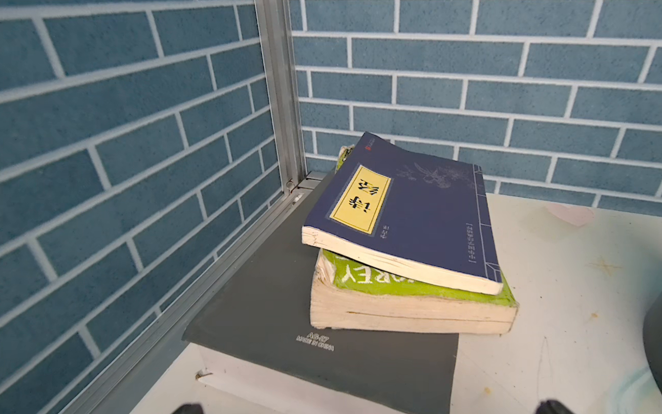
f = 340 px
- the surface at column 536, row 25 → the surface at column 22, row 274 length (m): 0.507
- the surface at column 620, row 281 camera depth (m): 0.289
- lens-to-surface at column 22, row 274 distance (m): 0.263
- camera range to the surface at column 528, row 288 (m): 0.291
